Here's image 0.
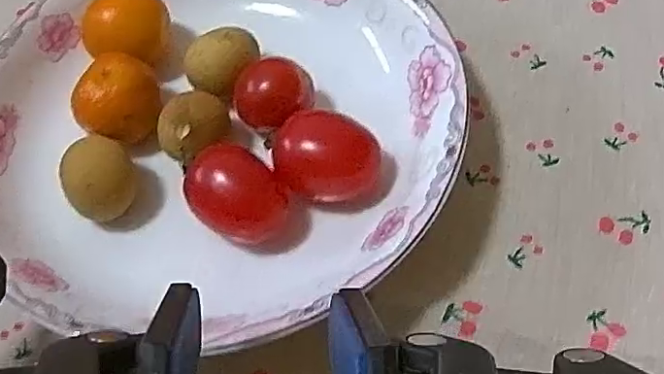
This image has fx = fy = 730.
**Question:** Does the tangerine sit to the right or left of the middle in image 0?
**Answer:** Left

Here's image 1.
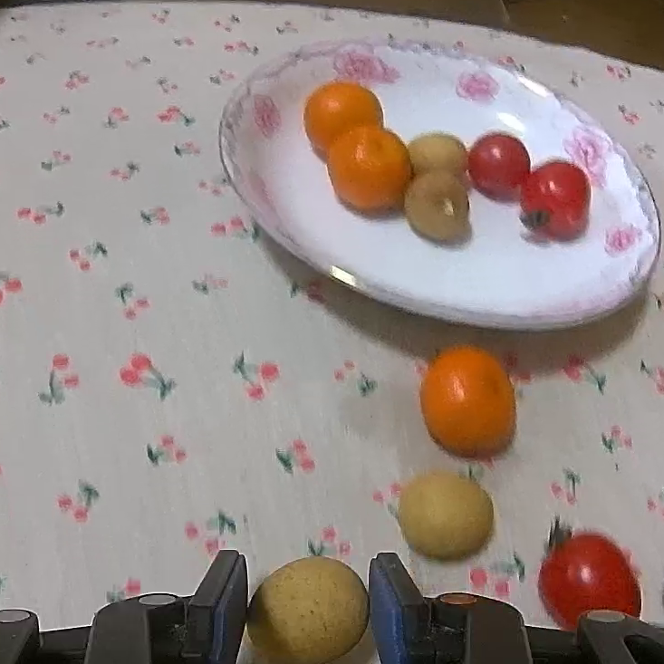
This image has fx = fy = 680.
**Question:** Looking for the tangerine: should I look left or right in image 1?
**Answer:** Right

